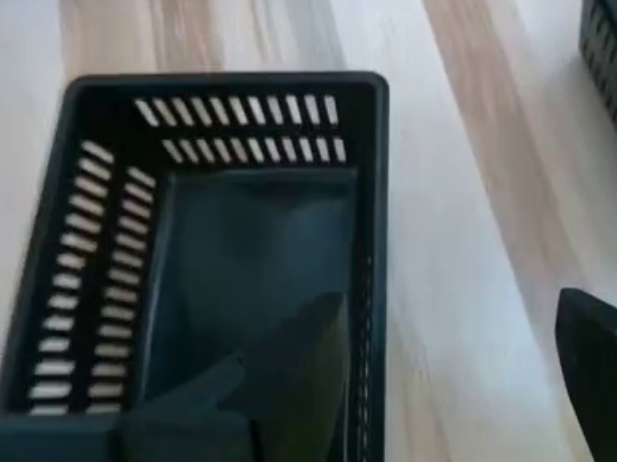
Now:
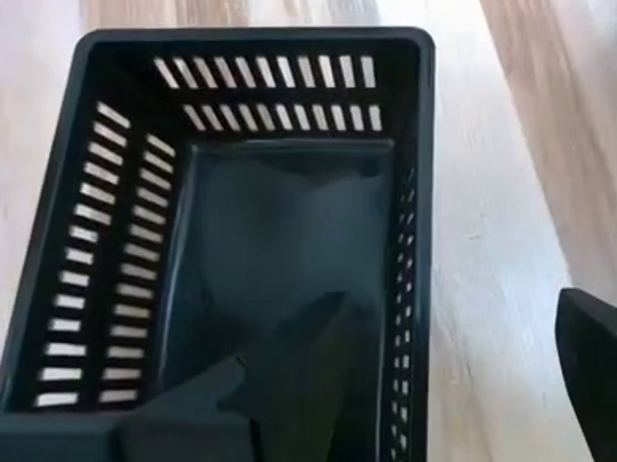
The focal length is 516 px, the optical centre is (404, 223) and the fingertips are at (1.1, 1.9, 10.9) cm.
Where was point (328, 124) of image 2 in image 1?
[297, 156]
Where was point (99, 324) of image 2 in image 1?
[85, 344]
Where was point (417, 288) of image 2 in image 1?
[374, 303]
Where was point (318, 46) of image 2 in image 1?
[286, 88]
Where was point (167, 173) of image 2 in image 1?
[148, 203]
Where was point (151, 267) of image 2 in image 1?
[133, 290]
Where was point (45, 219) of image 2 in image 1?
[35, 249]
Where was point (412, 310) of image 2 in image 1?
[371, 323]
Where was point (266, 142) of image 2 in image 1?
[240, 172]
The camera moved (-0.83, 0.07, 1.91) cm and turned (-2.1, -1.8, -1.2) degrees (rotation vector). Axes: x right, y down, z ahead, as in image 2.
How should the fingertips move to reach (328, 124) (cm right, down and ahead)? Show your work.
Same point in image 1: (297, 156)
Lens distortion: small
Without the rotation = (297, 156) rotated by (2.1, 1.8, 1.2) degrees = (315, 135)
Disparity in x = 315 − 328 = -13 px
Pixels from centre = 315 − 404 = -89 px
Depth = (focal length × move right − pixels from centre × move ahead) ÷ disparity = (516 × (-0.83) − (-89) × 1.91) ÷ (-13) = (-428.28 − (-169.99)) ÷ (-13) = -258.29 ÷ (-13) = 19.9 cm
Right of the camera = (x − centre x) × depth ÷ focal length = (328 − 404) × 19.9 ÷ 516 = -2.9 cm
Down from the camera = (y − centre y) × depth ÷ focal length = (124 − 223) × 19.9 ÷ 516 = -3.8 cm
From the fingertips = (right, down, depth) − fingertips = (-2.9, -3.8, 19.9) − (1.1, 1.9, 10.9) = (-4.0, -5.7, 9.0) cm
Is that point where the fingertips would close? no
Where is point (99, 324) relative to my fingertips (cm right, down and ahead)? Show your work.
Same point in image 1: (85, 344)
Lens distortion: small
Without the rotation = (85, 344) rotated by (2.1, 1.8, 1.2) degrees = (107, 316)
Disparity in x = 107 − 99 = 8 px, too small to triangulate
Depth by eye ≈ 16.4 cm
Right of the camera = (x − centre x) × depth ÷ focal length = (99 − 404) × 16.4 ÷ 516 = -9.7 cm
Down from the camera = (y − centre y) × depth ÷ focal length = (324 − 223) × 16.4 ÷ 516 = 3.2 cm
From the fingertips = (right, down, depth) − fingertips = (-9.7, 3.2, 16.4) − (1.1, 1.9, 10.9) = (-10.8, 1.3, 5.5) cm
Is that point where the fingertips would close? no
